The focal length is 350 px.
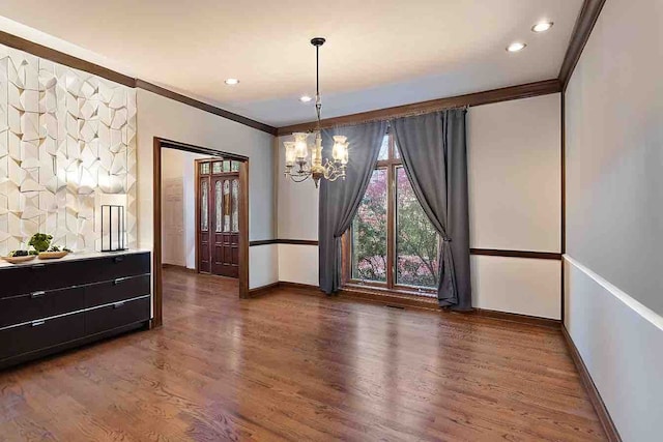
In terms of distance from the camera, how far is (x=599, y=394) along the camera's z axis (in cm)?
236

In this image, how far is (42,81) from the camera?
3.32 metres

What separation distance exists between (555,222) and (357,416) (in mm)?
3309

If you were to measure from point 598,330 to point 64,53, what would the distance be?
5.23m

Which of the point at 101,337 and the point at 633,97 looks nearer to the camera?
the point at 633,97

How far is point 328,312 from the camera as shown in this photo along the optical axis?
15.8ft

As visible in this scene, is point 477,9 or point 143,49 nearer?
point 477,9

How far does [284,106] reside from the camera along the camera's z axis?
5.04 meters

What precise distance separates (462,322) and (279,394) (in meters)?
2.65

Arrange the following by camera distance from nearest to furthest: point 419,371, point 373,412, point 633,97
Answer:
point 633,97, point 373,412, point 419,371

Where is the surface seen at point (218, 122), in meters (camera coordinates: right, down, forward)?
(-1.67, -1.45, 5.11)

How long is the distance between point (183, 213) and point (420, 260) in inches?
229

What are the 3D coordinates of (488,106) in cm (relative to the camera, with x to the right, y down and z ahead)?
(203, -148, 448)

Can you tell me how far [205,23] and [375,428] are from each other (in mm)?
3268

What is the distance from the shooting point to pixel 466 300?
4.57 meters

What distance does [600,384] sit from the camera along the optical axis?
92.4 inches

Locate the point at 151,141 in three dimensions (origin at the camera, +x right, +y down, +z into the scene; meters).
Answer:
(-2.17, -0.96, 4.20)

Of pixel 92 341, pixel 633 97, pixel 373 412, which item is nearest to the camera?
pixel 633 97

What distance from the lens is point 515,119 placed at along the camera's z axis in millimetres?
4316

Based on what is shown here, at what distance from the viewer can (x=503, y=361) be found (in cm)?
319

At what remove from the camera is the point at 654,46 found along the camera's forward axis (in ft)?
5.08

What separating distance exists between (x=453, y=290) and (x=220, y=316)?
10.2 ft

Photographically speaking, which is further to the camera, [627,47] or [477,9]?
[477,9]
